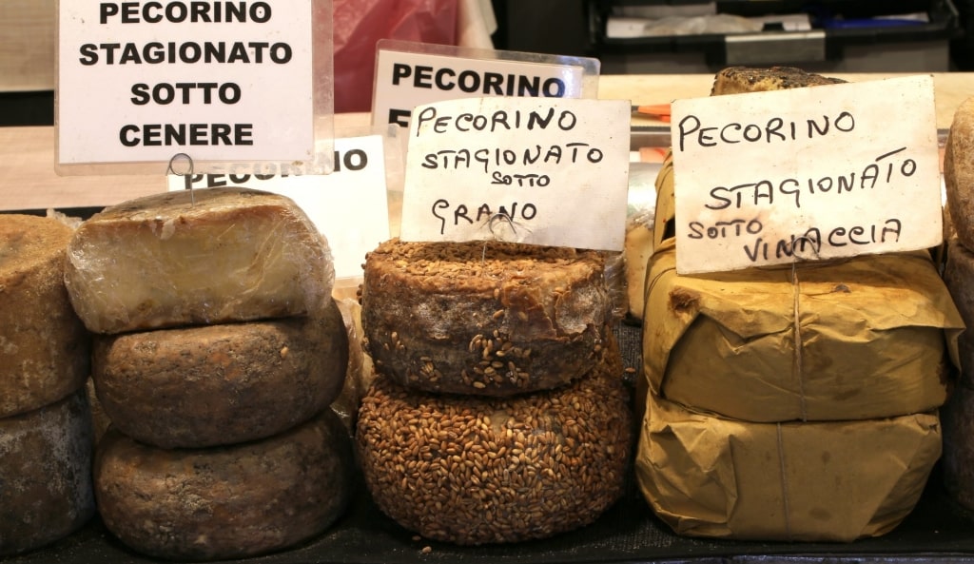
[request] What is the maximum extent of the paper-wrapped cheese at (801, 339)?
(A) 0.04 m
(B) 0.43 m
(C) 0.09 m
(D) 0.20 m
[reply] D
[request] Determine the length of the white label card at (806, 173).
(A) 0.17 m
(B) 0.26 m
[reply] A
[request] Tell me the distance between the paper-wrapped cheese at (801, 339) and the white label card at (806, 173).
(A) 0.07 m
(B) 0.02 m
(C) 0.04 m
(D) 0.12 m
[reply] D
